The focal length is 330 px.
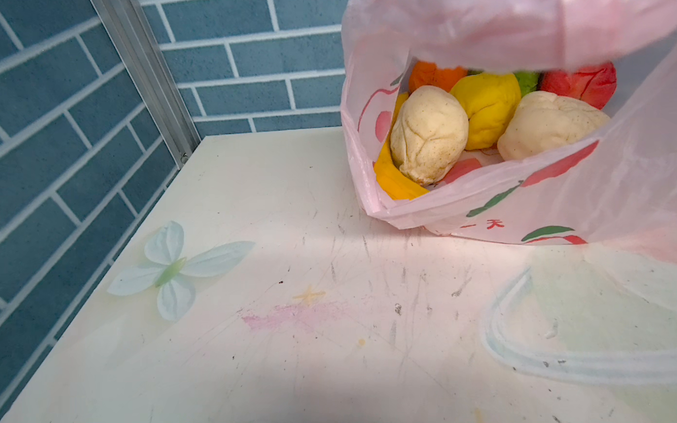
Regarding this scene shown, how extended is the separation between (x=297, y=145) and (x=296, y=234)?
150 mm

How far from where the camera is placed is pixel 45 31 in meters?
0.357

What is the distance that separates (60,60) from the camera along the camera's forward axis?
1.211 feet

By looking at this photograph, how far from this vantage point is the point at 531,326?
0.195 m

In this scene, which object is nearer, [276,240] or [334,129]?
[276,240]

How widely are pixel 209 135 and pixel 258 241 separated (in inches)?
10.45

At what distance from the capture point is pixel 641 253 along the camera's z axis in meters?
0.224

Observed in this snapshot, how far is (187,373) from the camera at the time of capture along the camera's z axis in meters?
0.209

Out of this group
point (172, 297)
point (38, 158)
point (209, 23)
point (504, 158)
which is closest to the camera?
point (172, 297)

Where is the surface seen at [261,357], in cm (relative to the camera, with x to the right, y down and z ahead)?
(-5.1, 9.1, 20.9)

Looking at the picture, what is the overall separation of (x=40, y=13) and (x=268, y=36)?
20.9cm

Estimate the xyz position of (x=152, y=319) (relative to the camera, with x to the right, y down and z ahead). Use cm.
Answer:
(-14.2, 7.8, 24.8)

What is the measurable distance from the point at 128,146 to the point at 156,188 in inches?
2.24

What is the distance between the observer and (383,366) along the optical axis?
19.1cm

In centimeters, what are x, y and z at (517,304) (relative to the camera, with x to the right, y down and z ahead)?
(12.1, 5.9, 20.8)

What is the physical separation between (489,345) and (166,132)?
0.475m

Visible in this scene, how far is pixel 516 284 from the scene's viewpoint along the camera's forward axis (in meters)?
0.220

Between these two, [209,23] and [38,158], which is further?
[209,23]

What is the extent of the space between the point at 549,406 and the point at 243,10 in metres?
0.447

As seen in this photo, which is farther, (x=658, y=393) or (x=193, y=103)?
(x=193, y=103)

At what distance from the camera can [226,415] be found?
183 mm

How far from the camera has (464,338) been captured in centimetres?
19.6

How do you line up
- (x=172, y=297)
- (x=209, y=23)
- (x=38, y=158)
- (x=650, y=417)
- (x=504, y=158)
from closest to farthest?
(x=650, y=417), (x=172, y=297), (x=504, y=158), (x=38, y=158), (x=209, y=23)
